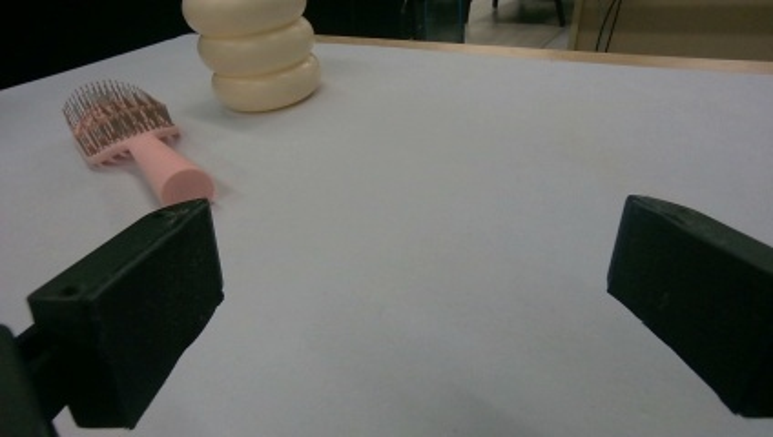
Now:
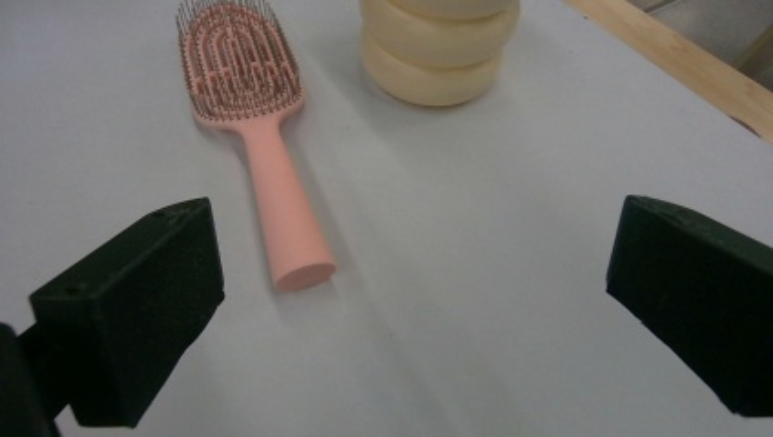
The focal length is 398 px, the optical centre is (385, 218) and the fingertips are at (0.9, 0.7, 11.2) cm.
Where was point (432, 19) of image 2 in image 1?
[249, 35]
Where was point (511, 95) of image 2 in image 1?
[339, 89]
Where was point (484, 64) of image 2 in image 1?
[304, 62]
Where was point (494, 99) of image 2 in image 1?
[327, 92]
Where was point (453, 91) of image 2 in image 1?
[289, 88]
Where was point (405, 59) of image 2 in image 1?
[244, 75]
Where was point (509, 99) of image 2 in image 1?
[339, 91]
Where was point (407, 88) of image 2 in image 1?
[255, 97]
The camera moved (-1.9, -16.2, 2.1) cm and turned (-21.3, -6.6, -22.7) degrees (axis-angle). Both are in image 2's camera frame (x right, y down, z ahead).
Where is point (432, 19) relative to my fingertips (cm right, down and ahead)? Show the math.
Same point in image 1: (249, 35)
Lens distortion: small
With the camera's turn undone = (249, 35) rotated by (21.3, 6.6, 22.7) degrees = (401, -229)
Disparity in y = -229 - 19 = -248 px
Pixels from centre = -229 - 218 = -447 px
Depth = (focal length * move down - pixels from centre * move ahead) / disparity = (398 * (-16.2) - (-447) * 2.1) / (-248) = (-6447.6 - (-938.7)) / (-248) = -5508.9 / (-248) = 22.2 cm
Right of the camera = (x - centre x) * depth / focal length = (432 - 385) * 22.2 / 398 = 2.6 cm
Down from the camera = (y - centre y) * depth / focal length = (19 - 218) * 22.2 / 398 = -11.1 cm
Offset = (right, down, depth) - fingertips = (2.6, -11.1, 22.2) - (0.9, 0.7, 11.2) = (1.7, -11.8, 11.0) cm
Between the fingers? no
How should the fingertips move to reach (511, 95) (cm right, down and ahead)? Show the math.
Same point in image 1: (339, 89)
Lens distortion: small
With the camera's turn undone = (339, 89) rotated by (21.3, 6.6, 22.7) degrees = (479, -104)
Disparity in y = -104 - 95 = -199 px
Pixels from centre = -104 - 218 = -322 px
Depth = (focal length * move down - pixels from centre * move ahead) / disparity = (398 * (-16.2) - (-322) * 2.1) / (-199) = (-6447.6 - (-676.2)) / (-199) = -5771.4 / (-199) = 29.0 cm
Right of the camera = (x - centre x) * depth / focal length = (511 - 385) * 29.0 / 398 = 9.2 cm
Down from the camera = (y - centre y) * depth / focal length = (95 - 218) * 29.0 / 398 = -9.0 cm
Offset = (right, down, depth) - fingertips = (9.2, -9.0, 29.0) - (0.9, 0.7, 11.2) = (8.3, -9.7, 17.8) cm
Between the fingers? no
